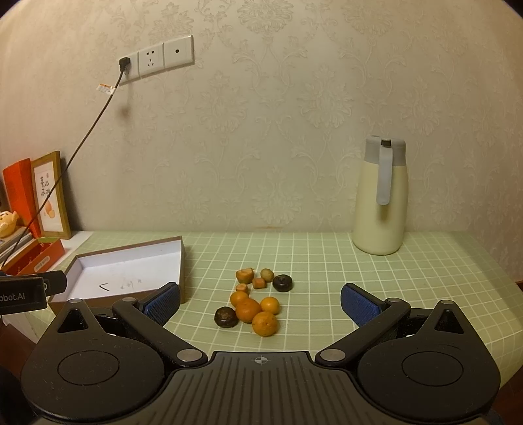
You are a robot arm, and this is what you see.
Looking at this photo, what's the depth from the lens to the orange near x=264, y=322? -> approximately 14.1 in
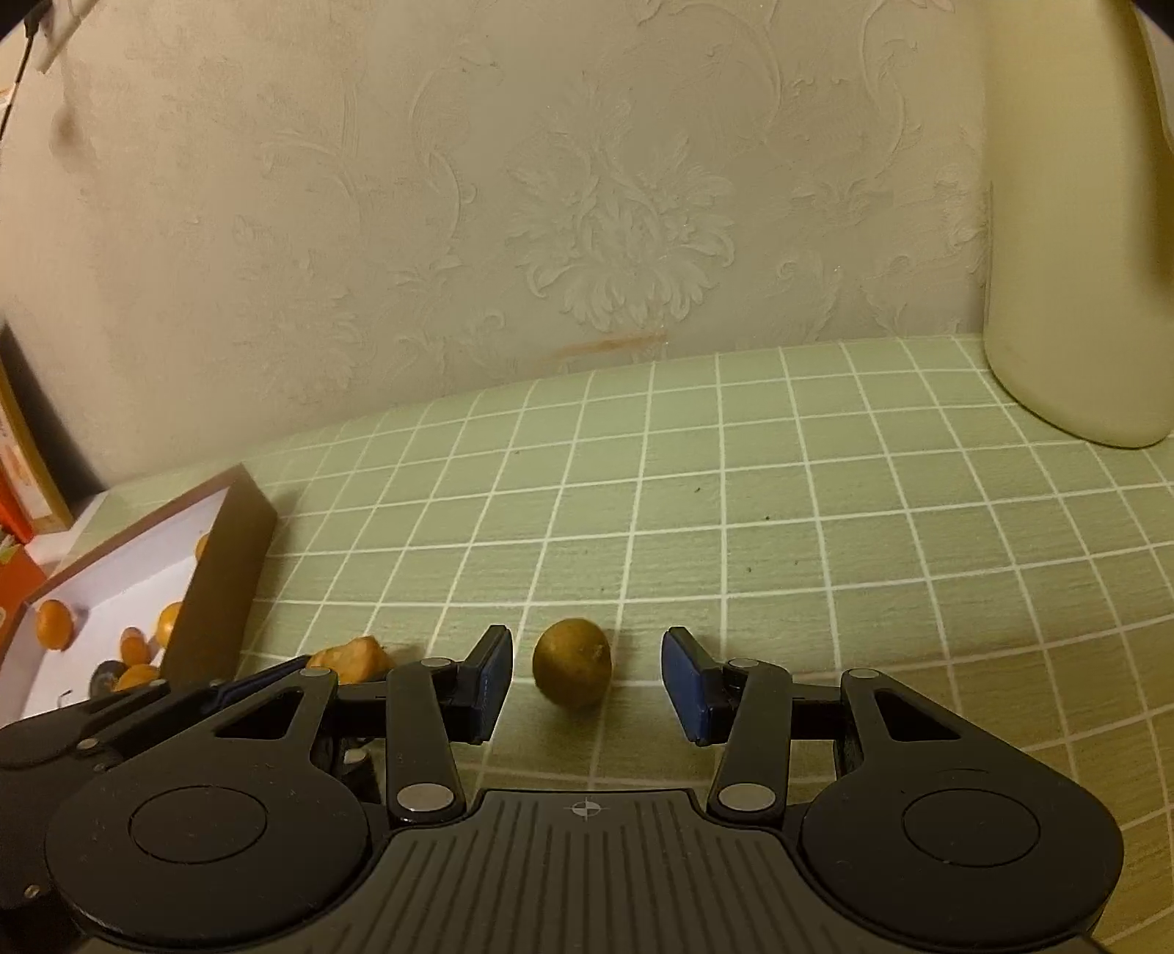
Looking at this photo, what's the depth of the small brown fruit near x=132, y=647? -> approximately 9.4 in
